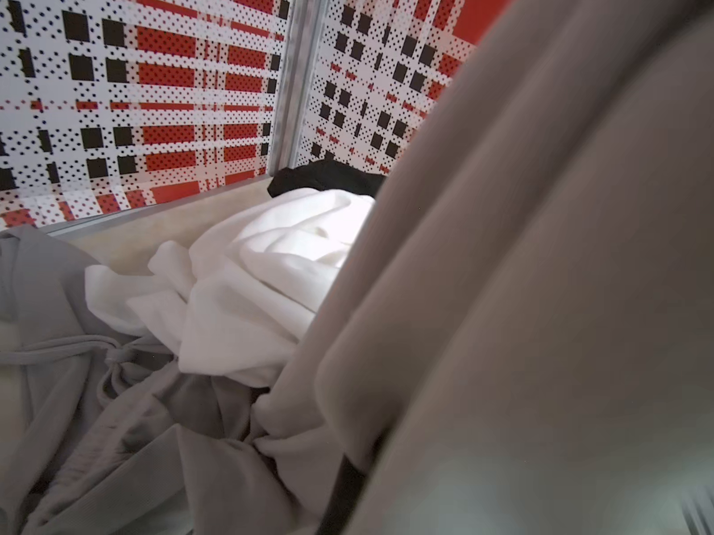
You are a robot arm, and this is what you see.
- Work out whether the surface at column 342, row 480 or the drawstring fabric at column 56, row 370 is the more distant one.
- The drawstring fabric at column 56, row 370.
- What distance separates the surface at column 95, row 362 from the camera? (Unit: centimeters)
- 23.2 centimeters.
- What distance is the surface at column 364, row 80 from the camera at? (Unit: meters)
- 0.483 meters.
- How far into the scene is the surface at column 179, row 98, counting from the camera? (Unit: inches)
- 15.8 inches.
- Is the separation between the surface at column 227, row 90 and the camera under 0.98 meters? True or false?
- True.
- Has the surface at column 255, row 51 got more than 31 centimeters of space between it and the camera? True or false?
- True.
